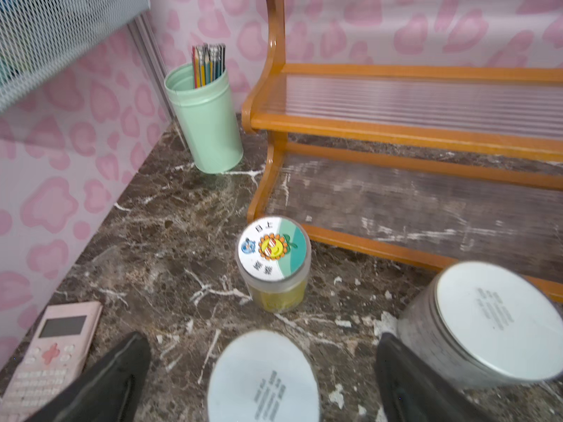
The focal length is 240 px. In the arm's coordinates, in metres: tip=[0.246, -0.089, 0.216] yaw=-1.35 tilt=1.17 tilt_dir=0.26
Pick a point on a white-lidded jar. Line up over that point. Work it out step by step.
White-lidded jar: at (263, 380)
Where the gripper would land: (273, 377)
Offset right in the picture ~ -0.007 m
Offset up in the picture ~ -0.001 m
Picture right, in the arm's axes = (cos(yaw), sin(yaw)) = (cos(-1.35), sin(-1.35)) = (0.219, -0.976)
Picture up, in the arm's axes = (-sin(yaw), cos(yaw)) = (0.976, 0.219)
Move = offset right * picture right + offset up * picture up = -0.007 * (0.219, -0.976) + (-0.001) * (0.976, 0.219) = (-0.003, 0.007) m
New position = tip + move = (0.246, -0.089) + (-0.003, 0.007) = (0.243, -0.082) m
Length of the move = sqrt((-0.003)**2 + 0.007**2) = 0.008 m
Lined up before the move (within 0.02 m)? 0.008 < 0.02, so yes
